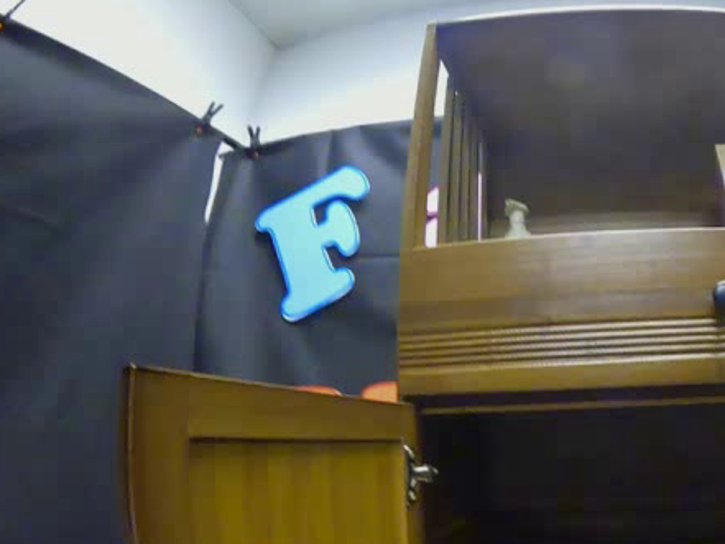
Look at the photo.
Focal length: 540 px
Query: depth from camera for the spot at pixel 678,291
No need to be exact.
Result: Around 0.38 metres.
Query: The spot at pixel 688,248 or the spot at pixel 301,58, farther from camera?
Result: The spot at pixel 301,58.
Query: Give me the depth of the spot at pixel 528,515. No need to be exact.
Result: Around 0.65 metres.
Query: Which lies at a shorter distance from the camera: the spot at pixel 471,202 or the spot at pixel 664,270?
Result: The spot at pixel 664,270.
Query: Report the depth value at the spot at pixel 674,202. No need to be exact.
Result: Around 0.81 metres.
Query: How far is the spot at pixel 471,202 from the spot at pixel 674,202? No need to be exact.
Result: Around 0.38 metres.
